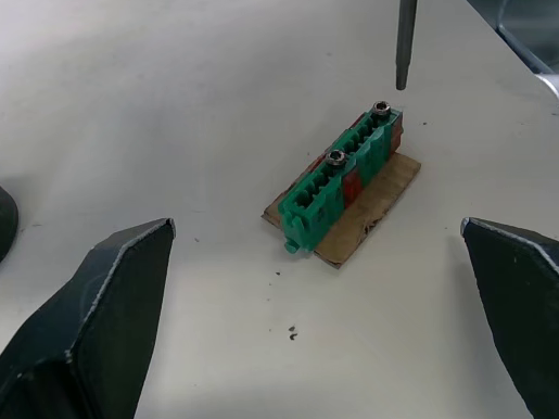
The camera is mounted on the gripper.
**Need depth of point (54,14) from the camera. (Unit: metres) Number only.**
0.222

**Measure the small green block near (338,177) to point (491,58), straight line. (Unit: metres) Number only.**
0.088

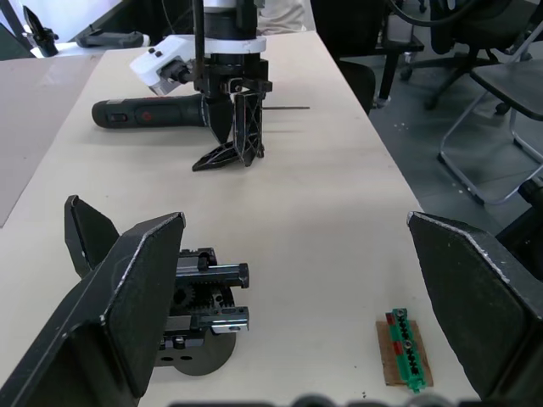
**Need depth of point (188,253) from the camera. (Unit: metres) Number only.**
0.197

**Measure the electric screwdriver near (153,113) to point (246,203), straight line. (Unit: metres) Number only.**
0.170

